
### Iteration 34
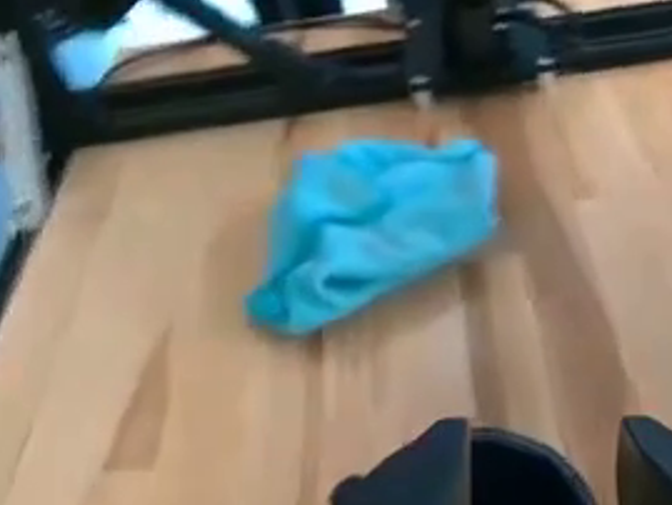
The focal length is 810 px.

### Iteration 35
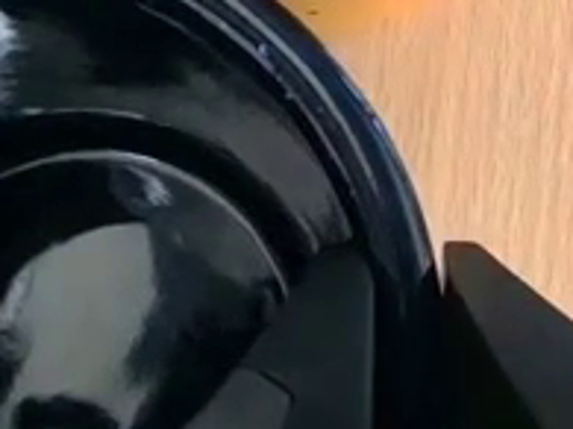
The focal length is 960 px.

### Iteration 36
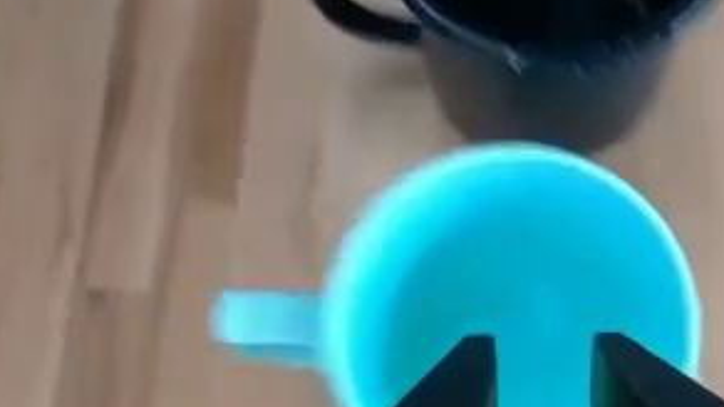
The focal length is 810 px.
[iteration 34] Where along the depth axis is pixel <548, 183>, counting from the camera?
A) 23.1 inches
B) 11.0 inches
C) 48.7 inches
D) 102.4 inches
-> A) 23.1 inches
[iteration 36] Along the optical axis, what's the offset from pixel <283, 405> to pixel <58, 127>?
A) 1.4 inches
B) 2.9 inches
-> B) 2.9 inches
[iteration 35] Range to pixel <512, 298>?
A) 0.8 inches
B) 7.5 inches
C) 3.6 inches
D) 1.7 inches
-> C) 3.6 inches
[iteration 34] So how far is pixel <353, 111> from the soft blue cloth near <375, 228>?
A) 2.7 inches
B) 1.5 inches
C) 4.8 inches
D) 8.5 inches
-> D) 8.5 inches
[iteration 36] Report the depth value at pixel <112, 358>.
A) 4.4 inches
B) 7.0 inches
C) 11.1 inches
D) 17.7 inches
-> D) 17.7 inches
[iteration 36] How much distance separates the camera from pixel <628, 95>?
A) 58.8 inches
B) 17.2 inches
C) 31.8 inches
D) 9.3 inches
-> D) 9.3 inches
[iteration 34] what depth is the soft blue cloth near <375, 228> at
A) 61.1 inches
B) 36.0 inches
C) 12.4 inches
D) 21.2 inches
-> D) 21.2 inches
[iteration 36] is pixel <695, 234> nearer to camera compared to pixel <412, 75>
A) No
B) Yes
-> B) Yes
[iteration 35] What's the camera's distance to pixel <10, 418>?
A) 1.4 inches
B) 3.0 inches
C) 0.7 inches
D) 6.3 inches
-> D) 6.3 inches
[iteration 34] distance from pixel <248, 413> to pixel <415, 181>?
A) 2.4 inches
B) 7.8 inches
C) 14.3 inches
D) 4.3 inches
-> B) 7.8 inches
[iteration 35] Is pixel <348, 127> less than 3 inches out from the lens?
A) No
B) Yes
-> A) No
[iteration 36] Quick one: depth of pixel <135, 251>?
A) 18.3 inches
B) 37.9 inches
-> A) 18.3 inches
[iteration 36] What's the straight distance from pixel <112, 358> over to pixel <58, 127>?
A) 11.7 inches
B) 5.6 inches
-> B) 5.6 inches
